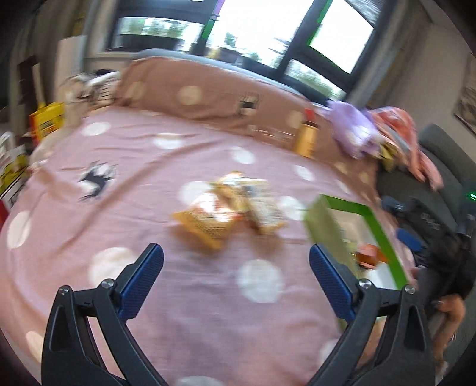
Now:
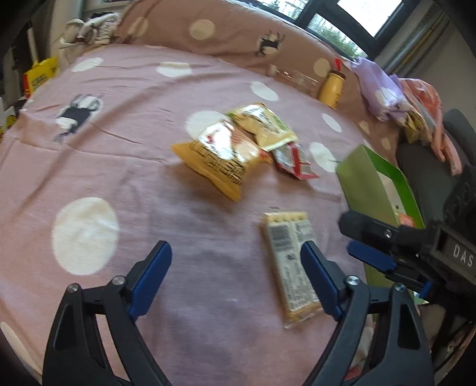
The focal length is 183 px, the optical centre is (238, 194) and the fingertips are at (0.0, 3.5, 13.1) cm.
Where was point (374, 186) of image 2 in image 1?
[334, 229]
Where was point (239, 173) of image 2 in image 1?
[220, 231]
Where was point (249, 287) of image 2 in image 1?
[231, 306]
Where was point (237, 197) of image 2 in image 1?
[219, 248]
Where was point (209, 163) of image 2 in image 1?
[198, 226]
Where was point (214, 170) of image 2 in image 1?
[202, 230]
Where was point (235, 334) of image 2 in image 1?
[222, 337]
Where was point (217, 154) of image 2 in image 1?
[203, 220]
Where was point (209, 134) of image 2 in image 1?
[197, 205]
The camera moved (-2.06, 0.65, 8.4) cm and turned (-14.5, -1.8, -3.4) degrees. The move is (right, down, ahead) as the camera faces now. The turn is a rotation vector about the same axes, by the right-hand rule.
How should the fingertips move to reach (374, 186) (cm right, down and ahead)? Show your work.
In image 1: (334, 229)
Lens distortion: too large to triangulate
Depth ≈ 20.9 cm
Right of the camera ≈ 19.6 cm
Down from the camera ≈ -1.1 cm
From the fingertips = (right, down, depth) - fingertips = (19.6, -1.1, 20.9) - (0.0, 3.5, 13.1) = (19.6, -4.6, 7.8) cm
Would the fingertips close on that exact spot? no
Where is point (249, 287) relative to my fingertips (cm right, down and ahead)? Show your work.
In image 1: (231, 306)
Lens distortion: too large to triangulate
Depth ≈ 14.1 cm
Right of the camera ≈ 1.0 cm
Down from the camera ≈ 8.0 cm
From the fingertips = (right, down, depth) - fingertips = (1.0, 8.0, 14.1) - (0.0, 3.5, 13.1) = (1.0, 4.5, 1.0) cm
Would the fingertips close on that exact spot? no
